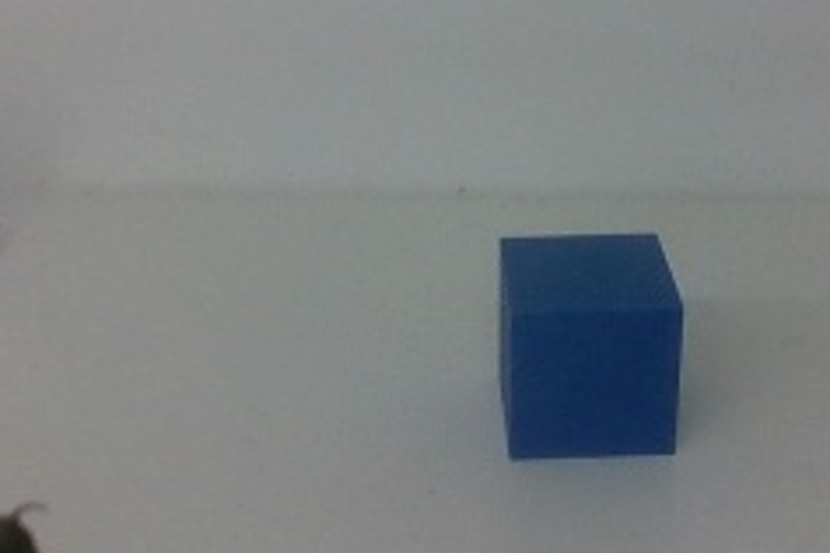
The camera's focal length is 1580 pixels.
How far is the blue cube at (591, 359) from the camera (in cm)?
47.4
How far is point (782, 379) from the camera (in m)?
0.509
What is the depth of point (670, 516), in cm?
44.4
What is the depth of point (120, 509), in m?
0.447
